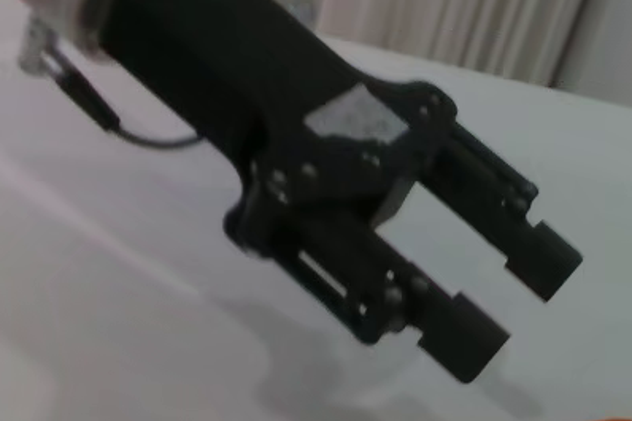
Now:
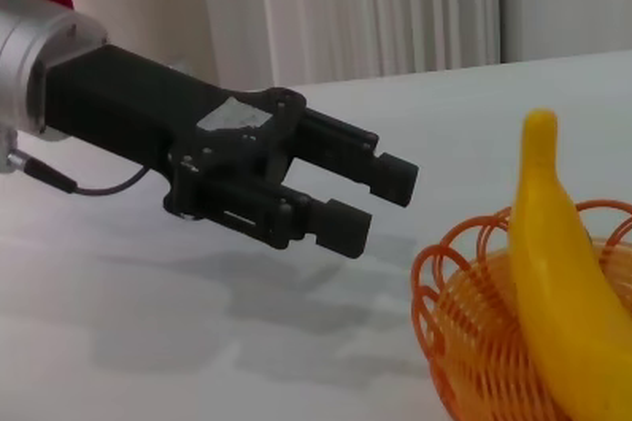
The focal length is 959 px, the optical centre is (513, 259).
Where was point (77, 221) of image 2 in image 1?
[89, 165]
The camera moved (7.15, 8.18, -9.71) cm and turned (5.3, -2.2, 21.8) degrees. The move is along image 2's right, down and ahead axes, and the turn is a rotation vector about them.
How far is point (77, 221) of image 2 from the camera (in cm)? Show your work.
Match in image 1: (89, 165)
Lens distortion: small
Without the rotation = (89, 165) rotated by (-5.3, 2.2, -21.8) degrees = (142, 408)
Shift in y = 408 - 221 = 187 px
Pixels from centre = 408 - 259 = 149 px
Depth = (focal length * move down - pixels from centre * move ahead) / shift = (959 * 8.18 - 149 * (-9.71)) / 187 = (7844.62 - (-1446.79)) / 187 = 9291.41 / 187 = 49.7 cm
